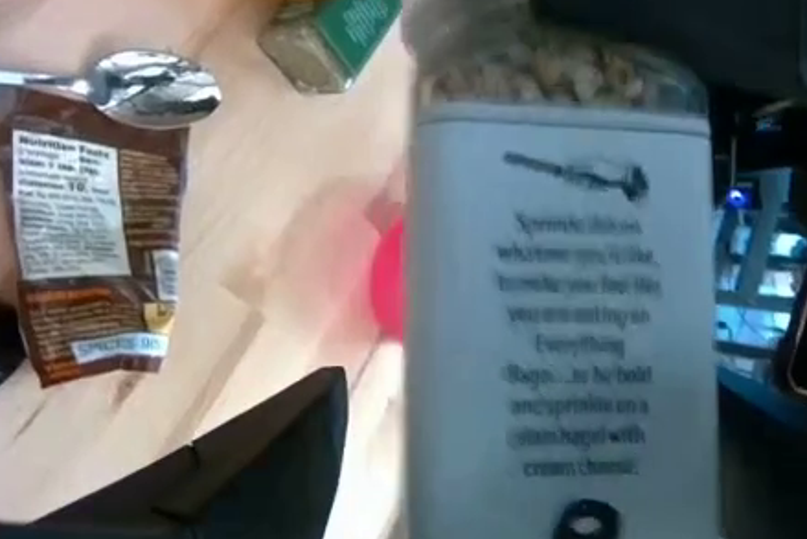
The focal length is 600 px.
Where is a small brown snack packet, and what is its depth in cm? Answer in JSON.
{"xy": [94, 172], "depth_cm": 26.2}
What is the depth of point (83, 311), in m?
0.249
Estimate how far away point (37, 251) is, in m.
0.244
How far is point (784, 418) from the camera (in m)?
0.082
